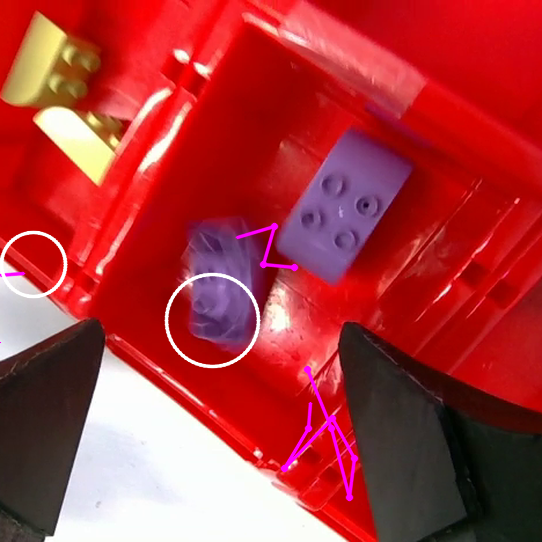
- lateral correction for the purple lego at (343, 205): right
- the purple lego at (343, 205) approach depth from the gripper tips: 5.8 cm
